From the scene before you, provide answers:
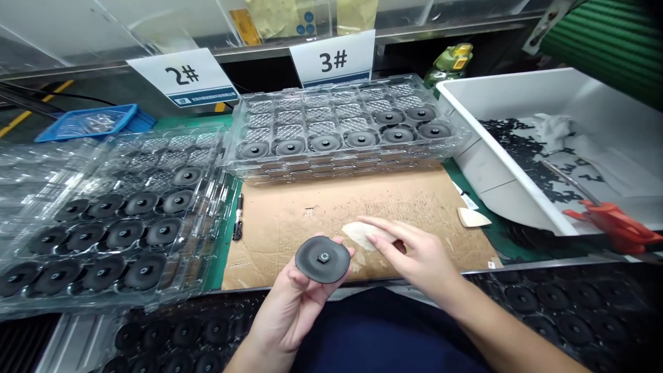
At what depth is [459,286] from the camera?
15.1 cm

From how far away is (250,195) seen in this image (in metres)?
0.39

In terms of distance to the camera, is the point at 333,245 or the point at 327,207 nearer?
the point at 333,245

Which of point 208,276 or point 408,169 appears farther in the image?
point 408,169

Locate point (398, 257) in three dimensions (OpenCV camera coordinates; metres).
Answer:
(0.070, 0.098, 0.171)

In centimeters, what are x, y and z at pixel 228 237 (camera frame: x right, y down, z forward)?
(-22.3, 14.8, 35.1)

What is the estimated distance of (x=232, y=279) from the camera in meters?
0.30

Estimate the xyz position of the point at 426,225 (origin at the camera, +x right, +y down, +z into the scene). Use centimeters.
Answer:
(19.2, 10.4, 33.2)

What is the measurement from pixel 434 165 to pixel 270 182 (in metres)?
0.40

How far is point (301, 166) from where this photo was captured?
34.3 cm

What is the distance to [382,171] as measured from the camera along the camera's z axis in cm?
39.9

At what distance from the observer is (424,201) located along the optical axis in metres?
0.35

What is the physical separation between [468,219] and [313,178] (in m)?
0.34

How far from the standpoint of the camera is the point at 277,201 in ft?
1.24

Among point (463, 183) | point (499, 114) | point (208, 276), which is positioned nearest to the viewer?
point (208, 276)

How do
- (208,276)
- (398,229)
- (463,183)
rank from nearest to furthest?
(398,229) → (208,276) → (463,183)

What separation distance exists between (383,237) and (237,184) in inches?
14.95

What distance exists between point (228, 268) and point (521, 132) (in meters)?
0.81

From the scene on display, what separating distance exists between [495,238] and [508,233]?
2.4 centimetres

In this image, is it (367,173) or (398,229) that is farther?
(367,173)

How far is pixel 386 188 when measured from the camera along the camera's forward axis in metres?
0.38

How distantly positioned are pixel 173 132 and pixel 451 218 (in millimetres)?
731

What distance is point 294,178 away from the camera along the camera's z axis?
383 mm
